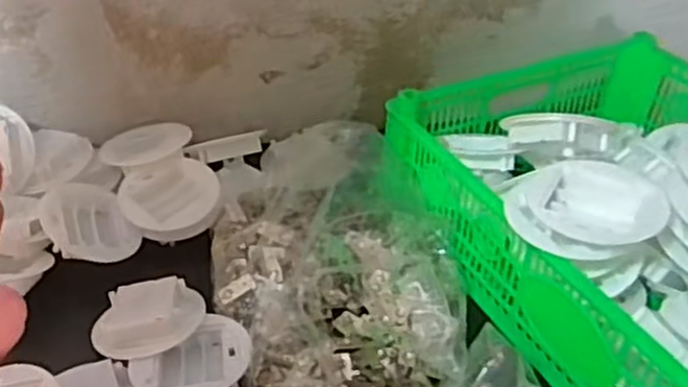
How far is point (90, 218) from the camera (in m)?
0.62
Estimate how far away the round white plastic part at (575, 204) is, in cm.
51.6
